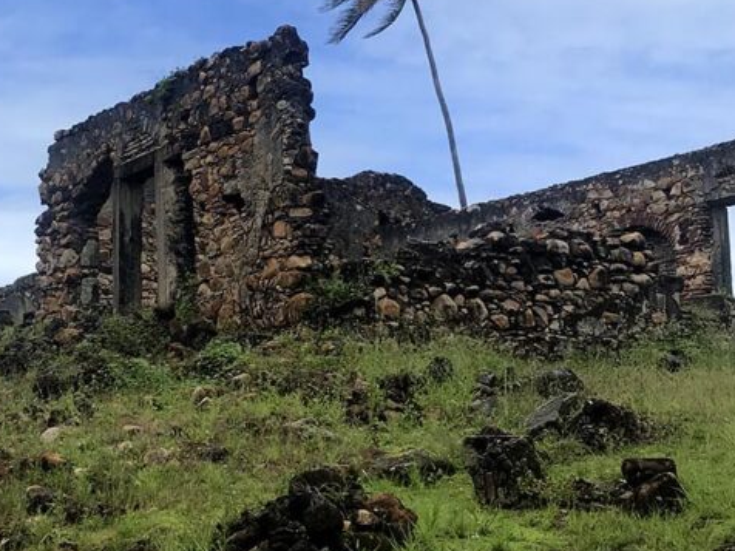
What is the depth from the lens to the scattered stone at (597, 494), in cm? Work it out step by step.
Edges: (568, 495), (626, 500)
Real size across the line of sight ≈ 33.1 cm
Size in pixels = sqrt((626 - 568)^2 + (500 - 495)^2) = 58 px
Focal length ≈ 1120 px
Distance from the camera = focal length * real size / size in pixels = 1120 * 33.1 / 58 = 639.2 cm
